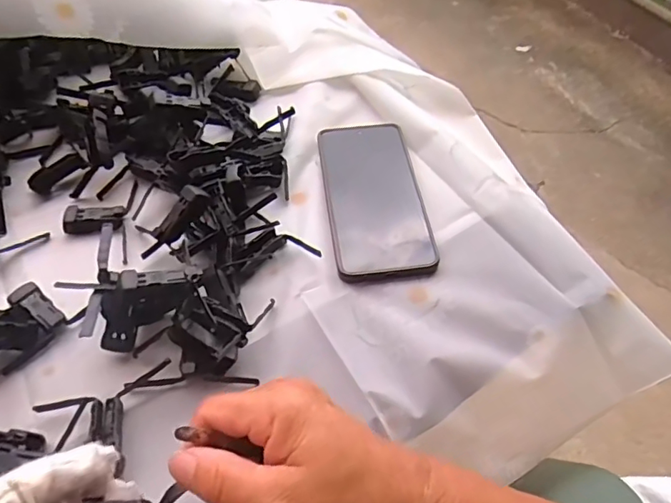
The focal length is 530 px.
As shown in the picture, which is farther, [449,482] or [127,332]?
[127,332]

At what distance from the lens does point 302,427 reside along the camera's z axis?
0.783 feet

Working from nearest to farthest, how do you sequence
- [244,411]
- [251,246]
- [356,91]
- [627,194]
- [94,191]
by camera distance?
[244,411] → [251,246] → [94,191] → [356,91] → [627,194]

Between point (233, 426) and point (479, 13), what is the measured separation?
5.938 feet

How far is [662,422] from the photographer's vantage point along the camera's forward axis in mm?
852

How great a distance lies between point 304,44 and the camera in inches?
21.51

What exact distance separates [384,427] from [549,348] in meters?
0.126

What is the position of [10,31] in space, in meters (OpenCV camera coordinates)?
(-0.283, -0.192, 0.469)

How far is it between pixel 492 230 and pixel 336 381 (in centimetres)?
17.6

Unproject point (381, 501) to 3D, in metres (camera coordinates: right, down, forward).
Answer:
(0.021, 0.111, 0.234)

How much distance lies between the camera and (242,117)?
1.569 feet

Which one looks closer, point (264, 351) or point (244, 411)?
point (244, 411)

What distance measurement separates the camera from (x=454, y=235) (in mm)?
417

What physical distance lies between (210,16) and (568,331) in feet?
1.339

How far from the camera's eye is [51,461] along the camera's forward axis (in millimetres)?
223

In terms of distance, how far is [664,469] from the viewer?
0.828 metres

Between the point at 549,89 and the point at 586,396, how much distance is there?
1.332 metres

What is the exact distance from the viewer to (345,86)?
1.738ft

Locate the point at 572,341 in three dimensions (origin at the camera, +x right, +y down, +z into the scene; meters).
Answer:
(0.162, 0.062, 0.358)

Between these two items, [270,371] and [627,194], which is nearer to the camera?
[270,371]

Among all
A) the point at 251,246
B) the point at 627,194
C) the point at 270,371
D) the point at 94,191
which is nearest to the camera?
the point at 270,371

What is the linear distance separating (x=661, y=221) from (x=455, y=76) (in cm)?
65.5

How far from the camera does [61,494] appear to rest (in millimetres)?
219
